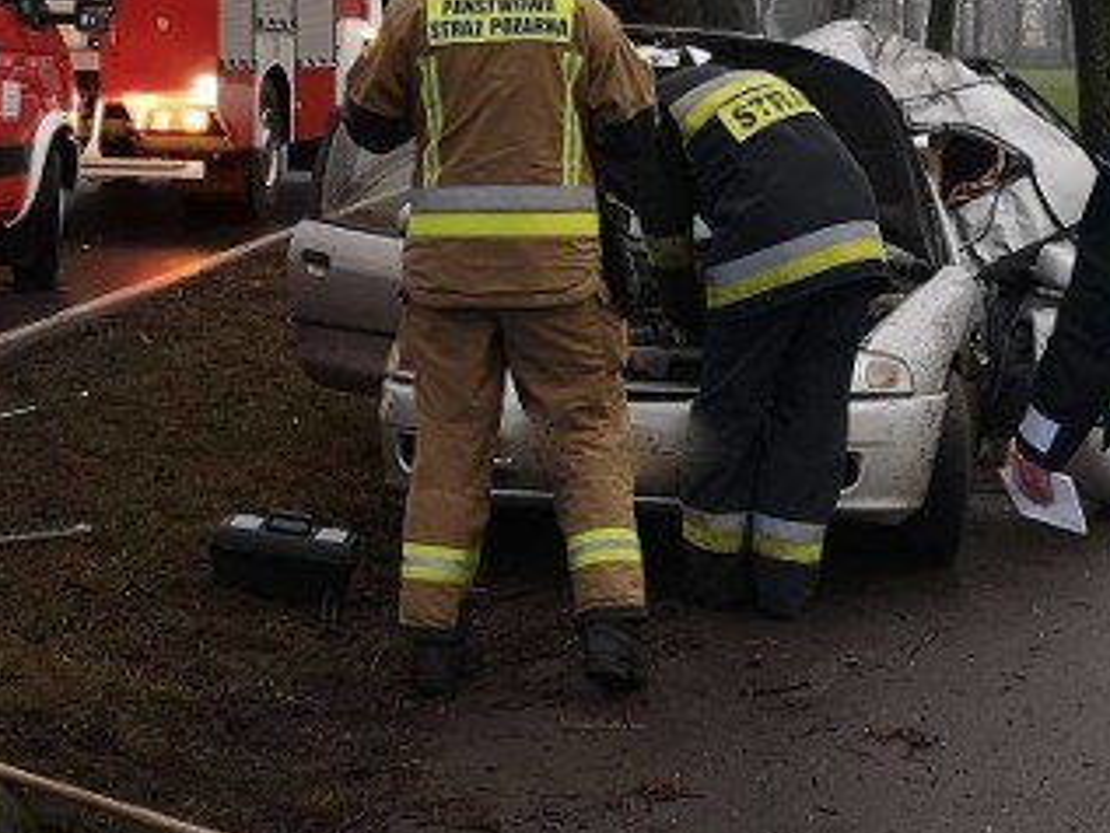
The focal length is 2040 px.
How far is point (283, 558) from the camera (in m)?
5.309
